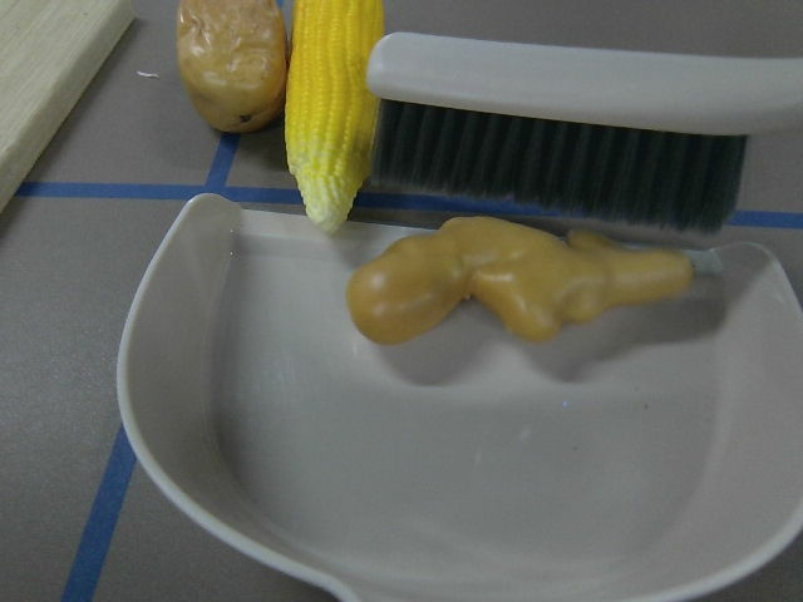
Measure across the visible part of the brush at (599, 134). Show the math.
Physical size ≈ 12.9 cm
Endpoints: (378, 120), (745, 144)
Size in pixels = sqrt((745 - 378)^2 + (144 - 120)^2) = 368 px
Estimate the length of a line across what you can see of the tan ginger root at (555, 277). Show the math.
Physical size ≈ 12.8 cm
Endpoints: (349, 281), (692, 275)
Size in pixels = sqrt((692 - 349)^2 + (281 - 275)^2) = 343 px
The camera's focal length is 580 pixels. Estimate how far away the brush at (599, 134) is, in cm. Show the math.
Depth = focal length * physical size / size in pixels = 580 * 12.9 / 368 = 20.3 cm
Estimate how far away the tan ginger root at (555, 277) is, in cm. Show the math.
Depth = focal length * physical size / size in pixels = 580 * 12.8 / 343 = 21.6 cm
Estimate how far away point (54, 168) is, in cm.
29.5
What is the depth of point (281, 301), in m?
0.25
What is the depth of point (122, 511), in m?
0.20
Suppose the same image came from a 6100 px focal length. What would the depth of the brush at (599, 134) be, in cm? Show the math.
Depth = focal length * physical size / size in pixels = 6100 * 12.9 / 368 = 213.8 cm
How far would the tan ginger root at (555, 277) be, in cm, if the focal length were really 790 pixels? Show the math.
Depth = focal length * physical size / size in pixels = 790 * 12.8 / 343 = 29.5 cm
